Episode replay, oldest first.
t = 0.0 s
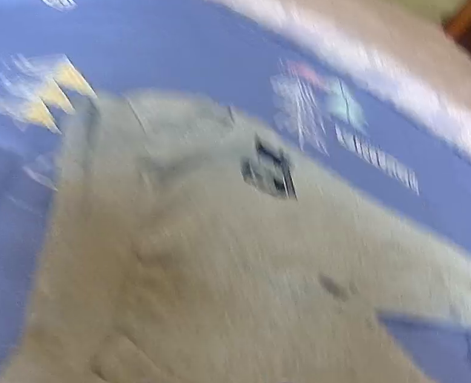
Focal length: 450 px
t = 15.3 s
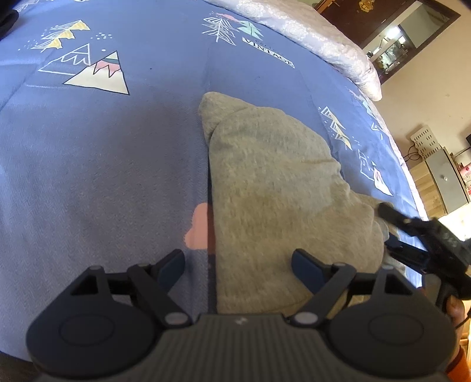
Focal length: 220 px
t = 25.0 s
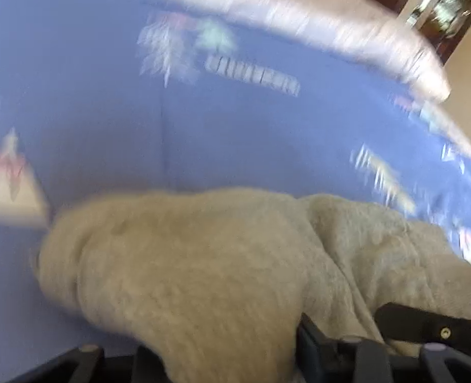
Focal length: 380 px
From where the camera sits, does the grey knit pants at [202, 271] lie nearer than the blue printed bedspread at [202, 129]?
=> Yes
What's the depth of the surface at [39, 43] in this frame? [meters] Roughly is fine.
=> 0.42 metres
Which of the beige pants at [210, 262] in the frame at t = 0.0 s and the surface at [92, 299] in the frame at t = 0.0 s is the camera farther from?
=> The beige pants at [210, 262] in the frame at t = 0.0 s
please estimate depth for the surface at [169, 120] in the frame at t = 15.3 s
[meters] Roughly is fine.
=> 0.20 metres
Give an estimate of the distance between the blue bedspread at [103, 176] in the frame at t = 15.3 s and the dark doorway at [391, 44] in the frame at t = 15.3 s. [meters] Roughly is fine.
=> 3.58 metres
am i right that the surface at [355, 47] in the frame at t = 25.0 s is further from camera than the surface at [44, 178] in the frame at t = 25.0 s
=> Yes
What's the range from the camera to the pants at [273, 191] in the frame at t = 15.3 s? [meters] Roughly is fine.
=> 0.16 metres
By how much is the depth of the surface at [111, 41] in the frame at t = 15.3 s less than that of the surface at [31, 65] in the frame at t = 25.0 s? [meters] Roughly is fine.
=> 0.16 metres
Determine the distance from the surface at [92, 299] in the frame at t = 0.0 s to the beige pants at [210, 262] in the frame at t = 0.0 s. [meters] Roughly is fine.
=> 0.09 metres
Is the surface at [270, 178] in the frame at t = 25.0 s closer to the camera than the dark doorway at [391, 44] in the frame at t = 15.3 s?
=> Yes
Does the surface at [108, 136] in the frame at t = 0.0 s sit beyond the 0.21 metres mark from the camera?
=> Yes
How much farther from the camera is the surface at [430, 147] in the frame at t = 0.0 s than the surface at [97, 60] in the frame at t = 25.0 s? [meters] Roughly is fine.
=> 0.42 metres
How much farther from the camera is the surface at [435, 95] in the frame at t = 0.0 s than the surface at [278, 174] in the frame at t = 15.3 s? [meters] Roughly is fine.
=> 0.72 metres
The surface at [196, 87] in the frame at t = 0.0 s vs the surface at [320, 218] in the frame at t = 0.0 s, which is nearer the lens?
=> The surface at [320, 218] in the frame at t = 0.0 s
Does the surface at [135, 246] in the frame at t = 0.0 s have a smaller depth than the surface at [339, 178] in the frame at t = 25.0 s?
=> Yes
